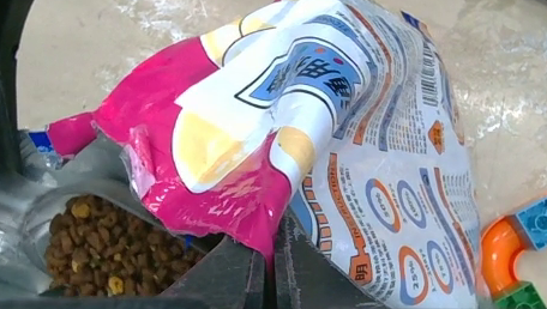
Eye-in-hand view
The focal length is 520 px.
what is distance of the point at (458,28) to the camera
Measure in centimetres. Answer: Looks like 46.0 centimetres.
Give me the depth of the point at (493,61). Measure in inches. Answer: 17.8 inches from the camera.
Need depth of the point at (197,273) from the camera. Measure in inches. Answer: Around 3.7 inches.
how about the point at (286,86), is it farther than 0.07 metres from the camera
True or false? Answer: true
